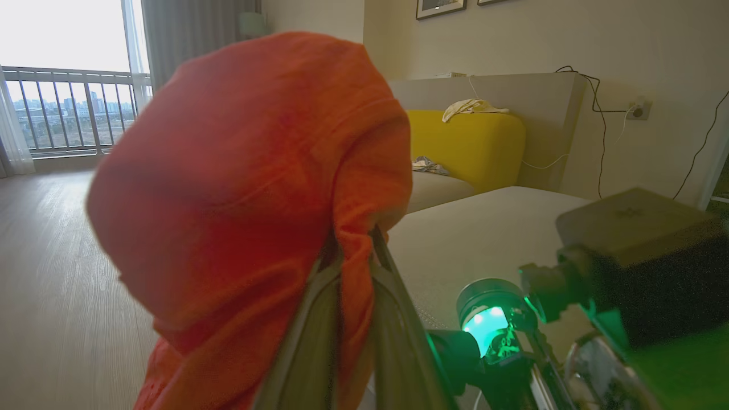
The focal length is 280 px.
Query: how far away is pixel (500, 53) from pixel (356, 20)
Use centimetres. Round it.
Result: approx 113 centimetres
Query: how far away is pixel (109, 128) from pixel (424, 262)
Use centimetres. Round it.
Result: approx 344 centimetres
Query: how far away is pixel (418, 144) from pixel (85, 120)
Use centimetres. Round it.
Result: approx 310 centimetres
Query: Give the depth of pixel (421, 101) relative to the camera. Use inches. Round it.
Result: Roughly 71 inches.
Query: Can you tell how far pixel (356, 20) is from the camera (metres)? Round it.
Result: Depth: 2.15 metres.
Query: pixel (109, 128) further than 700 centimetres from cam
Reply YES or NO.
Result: NO
